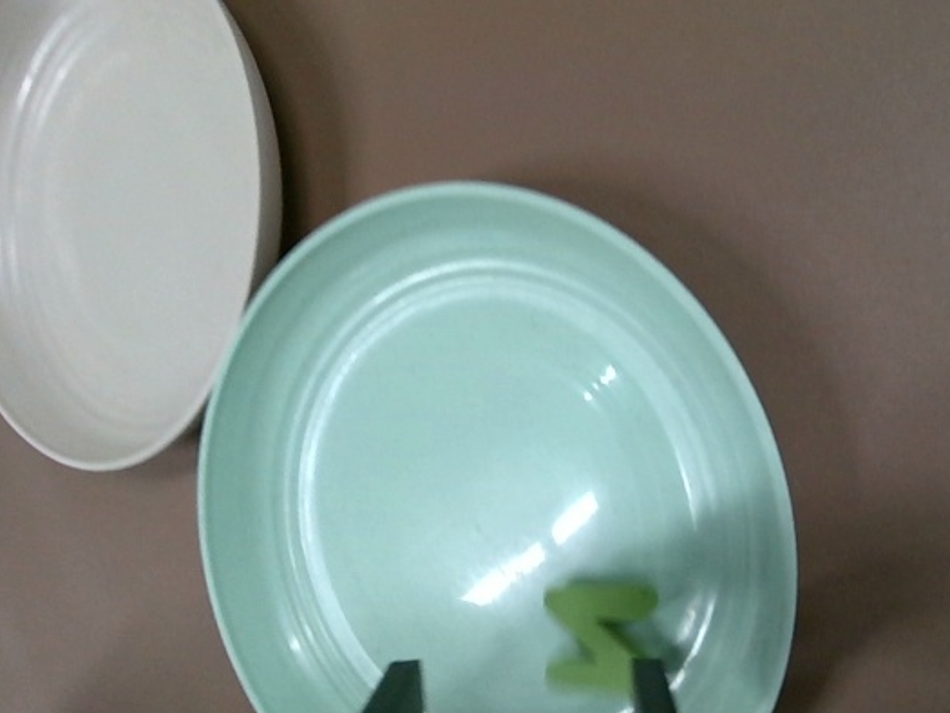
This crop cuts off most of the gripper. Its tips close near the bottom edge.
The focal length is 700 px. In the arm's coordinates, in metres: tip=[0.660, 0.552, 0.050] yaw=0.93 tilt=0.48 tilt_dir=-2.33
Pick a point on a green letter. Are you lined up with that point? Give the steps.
Green letter: pixel (601, 636)
Spot straight below the gripper: (593, 641)
Offset right in the picture ≈ 0.003 m
Offset up in the picture ≈ 0.002 m
Picture right, in the arm's axes = (cos(yaw), sin(yaw)) = (cos(0.93), sin(0.93)) = (0.598, 0.802)
Picture up, in the arm's axes = (-sin(yaw), cos(yaw)) = (-0.802, 0.598)
Move = offset right × picture right + offset up × picture up = 0.003 × (0.598, 0.802) + 0.002 × (-0.802, 0.598) = (0.000, 0.004) m
Target = tip + move = (0.660, 0.552) + (0.000, 0.004) = (0.660, 0.556) m
Length of the move = √(0.000² + 0.004²) = 0.004 m
Lined up (within 0.02 m)? 0.004 < 0.02, so yes
